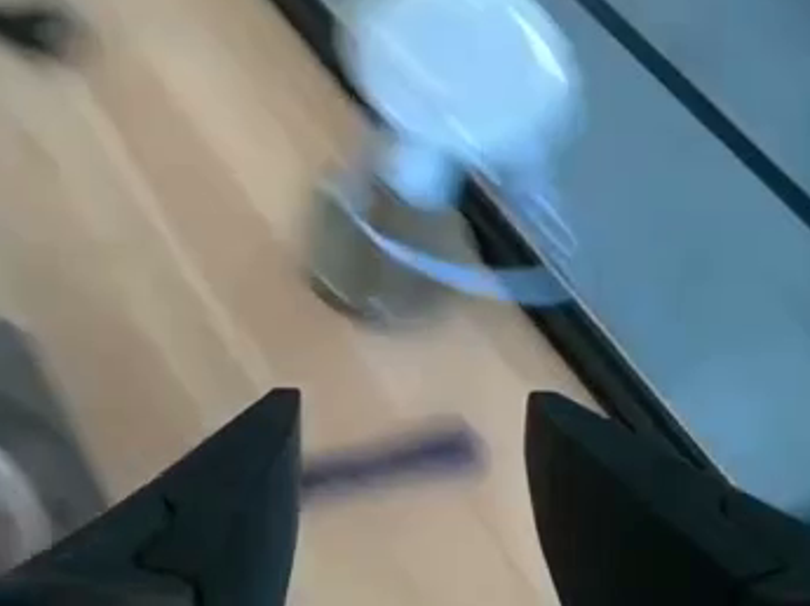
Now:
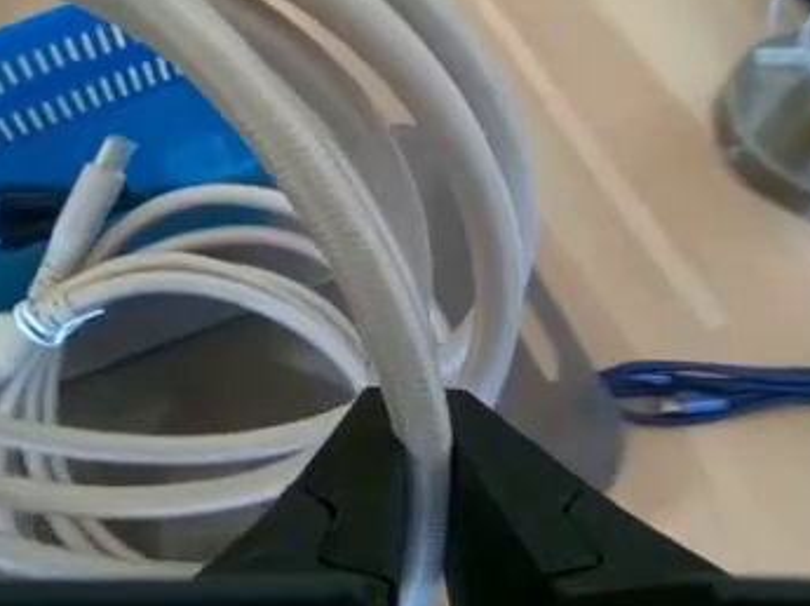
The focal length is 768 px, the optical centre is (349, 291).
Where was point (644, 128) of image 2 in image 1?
[248, 261]
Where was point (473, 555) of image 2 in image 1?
on the gripper
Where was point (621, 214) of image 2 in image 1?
[224, 341]
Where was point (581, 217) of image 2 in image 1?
[190, 346]
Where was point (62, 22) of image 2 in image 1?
out of view
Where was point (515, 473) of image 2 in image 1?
on the gripper
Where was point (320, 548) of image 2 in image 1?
on the gripper
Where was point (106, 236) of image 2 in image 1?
out of view
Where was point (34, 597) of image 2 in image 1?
on the gripper
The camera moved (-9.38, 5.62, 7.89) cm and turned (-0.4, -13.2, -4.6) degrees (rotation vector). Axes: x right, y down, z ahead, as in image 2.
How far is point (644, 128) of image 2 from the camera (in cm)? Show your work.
Match in image 1: (248, 261)
Lens distortion: small
With the camera's turn undone = (248, 261) rotated by (0.4, 13.2, 4.6) degrees = (429, 255)
Parallax in x = 429 - 644 = -215 px
Pixels from centre = 429 - 349 = 80 px
Depth = (focal length · move right - pixels from centre · move ahead) / parallax = (768 · (-9.38) - 80 · 7.89) / (-215) = (-7203.84 - 631.2) / (-215) = -7835.04 / (-215) = 36.4 cm
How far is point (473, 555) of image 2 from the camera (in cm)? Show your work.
Match in image 1: it moves with the camera, so can't triangulate
Estimated depth ≈ 8.1 cm
